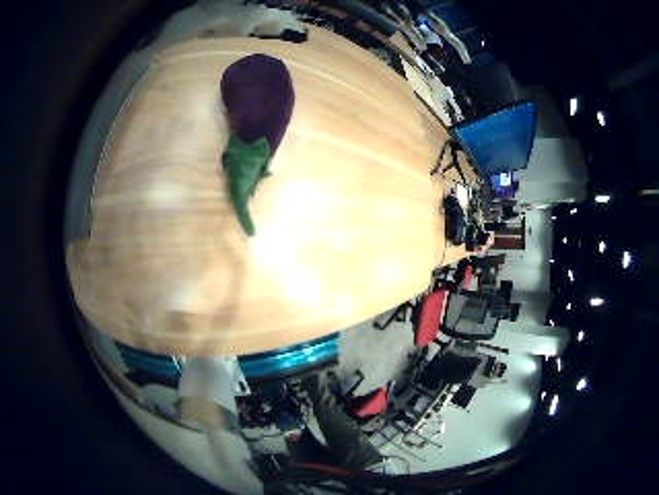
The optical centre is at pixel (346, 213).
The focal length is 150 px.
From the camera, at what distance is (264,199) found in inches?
7.12

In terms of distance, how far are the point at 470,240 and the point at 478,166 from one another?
441mm

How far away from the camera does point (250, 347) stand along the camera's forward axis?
0.156 metres

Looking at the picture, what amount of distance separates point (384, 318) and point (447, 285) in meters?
0.695

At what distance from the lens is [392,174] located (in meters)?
0.323

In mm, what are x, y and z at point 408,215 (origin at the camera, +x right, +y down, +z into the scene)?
(154, -26, 353)

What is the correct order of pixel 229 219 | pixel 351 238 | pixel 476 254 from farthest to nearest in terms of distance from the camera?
pixel 476 254, pixel 351 238, pixel 229 219

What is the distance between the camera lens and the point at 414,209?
0.370 metres

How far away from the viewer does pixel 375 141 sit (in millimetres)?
298

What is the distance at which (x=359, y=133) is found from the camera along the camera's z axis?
27.2cm

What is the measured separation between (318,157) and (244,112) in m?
0.125

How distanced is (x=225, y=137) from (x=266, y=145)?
3.17 inches

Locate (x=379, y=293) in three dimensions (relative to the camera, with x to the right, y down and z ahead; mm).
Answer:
(72, 135, 293)

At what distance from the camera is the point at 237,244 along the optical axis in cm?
16.1

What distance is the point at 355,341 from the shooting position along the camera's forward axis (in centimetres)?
117.4

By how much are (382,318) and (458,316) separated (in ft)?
11.088

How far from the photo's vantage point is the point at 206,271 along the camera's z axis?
138 mm

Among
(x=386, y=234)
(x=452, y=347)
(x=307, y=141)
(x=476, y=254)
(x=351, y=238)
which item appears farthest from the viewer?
(x=452, y=347)

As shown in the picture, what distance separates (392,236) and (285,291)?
0.229 meters

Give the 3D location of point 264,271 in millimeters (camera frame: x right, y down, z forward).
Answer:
(-100, 56, 178)

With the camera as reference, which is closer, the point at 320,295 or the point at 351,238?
the point at 320,295

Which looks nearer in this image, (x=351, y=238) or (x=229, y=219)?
(x=229, y=219)

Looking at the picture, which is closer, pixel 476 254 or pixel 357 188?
pixel 357 188
